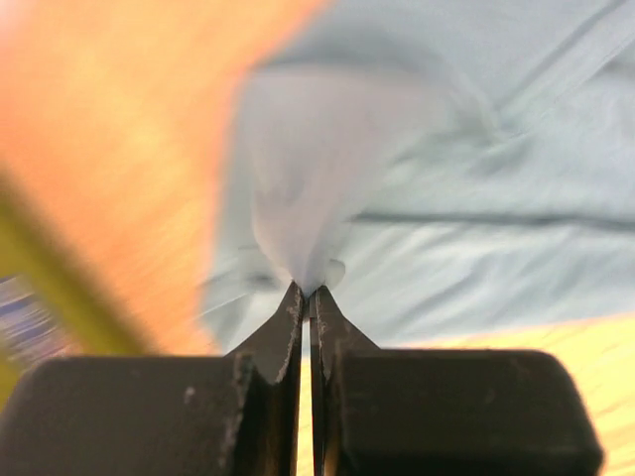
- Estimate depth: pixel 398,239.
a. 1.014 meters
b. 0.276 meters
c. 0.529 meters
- b
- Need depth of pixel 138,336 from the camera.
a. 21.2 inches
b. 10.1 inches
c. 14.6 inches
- c
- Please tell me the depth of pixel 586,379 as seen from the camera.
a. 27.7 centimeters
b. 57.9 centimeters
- a
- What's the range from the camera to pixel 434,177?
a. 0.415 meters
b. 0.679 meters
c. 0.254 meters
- c
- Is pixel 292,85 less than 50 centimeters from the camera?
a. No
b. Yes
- b
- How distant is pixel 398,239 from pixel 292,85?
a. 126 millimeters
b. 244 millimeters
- a
